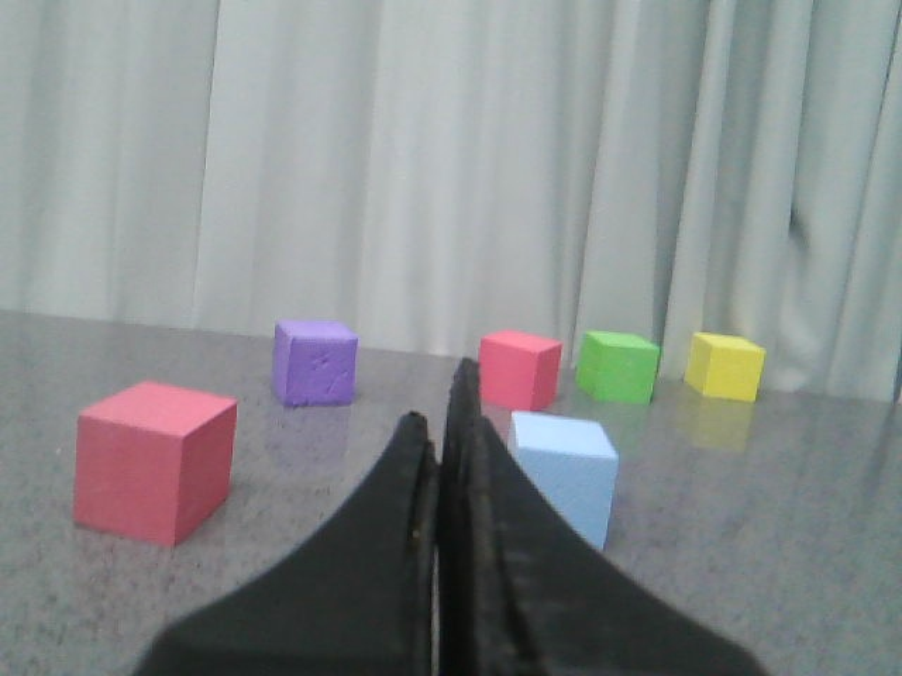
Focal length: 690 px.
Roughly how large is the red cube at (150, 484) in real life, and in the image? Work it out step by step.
Real span: about 8.9 cm
Endpoints: (144, 540), (161, 383)
Apparent span = sqrt((161 - 144)^2 + (540 - 383)^2) = 158 px
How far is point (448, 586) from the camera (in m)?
0.095
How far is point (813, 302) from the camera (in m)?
0.846
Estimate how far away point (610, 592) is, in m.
0.069
